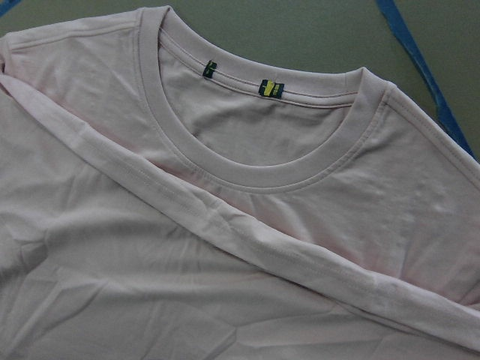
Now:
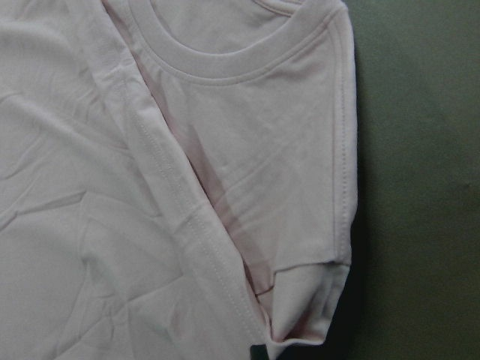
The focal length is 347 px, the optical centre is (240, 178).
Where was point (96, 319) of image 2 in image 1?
out of view
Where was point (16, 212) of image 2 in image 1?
out of view
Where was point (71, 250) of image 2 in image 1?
out of view
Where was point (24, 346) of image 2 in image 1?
out of view
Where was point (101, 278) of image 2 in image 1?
out of view
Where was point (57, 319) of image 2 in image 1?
out of view
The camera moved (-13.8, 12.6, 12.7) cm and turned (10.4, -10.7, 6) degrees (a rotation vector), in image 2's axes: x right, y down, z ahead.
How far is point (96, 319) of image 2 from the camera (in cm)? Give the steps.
Same point in image 1: out of view, so can't triangulate
Estimated depth ≈ 23.7 cm
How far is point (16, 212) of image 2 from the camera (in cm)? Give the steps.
Same point in image 1: out of view, so can't triangulate
Estimated depth ≈ 28.1 cm
